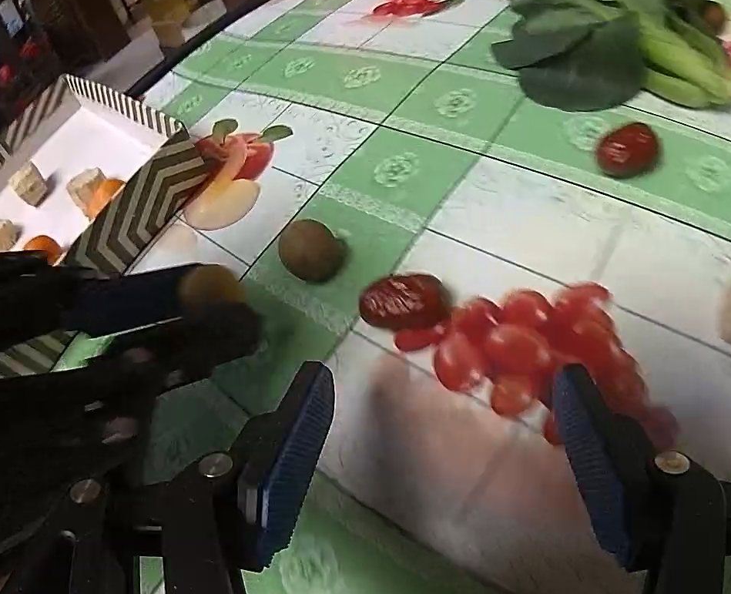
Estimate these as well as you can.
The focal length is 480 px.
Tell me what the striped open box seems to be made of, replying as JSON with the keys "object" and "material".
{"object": "striped open box", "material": "cardboard"}

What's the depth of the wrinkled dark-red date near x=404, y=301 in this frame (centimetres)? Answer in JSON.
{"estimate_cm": 15.1}

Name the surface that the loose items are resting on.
They are resting on a table covered with a green and white patterned tablecloth.

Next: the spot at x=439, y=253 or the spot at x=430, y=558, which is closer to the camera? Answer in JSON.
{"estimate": "spot at x=430, y=558"}

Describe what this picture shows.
Black gripper jaws reach over a fruit-printed tablecloth holding wrinkled dark-red dates, a round brown item, leafy greens and an open striped box with small pieces inside.

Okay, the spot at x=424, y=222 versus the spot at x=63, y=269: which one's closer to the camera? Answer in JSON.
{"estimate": "spot at x=63, y=269"}

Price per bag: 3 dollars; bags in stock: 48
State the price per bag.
The price per bag is 3 dollars.

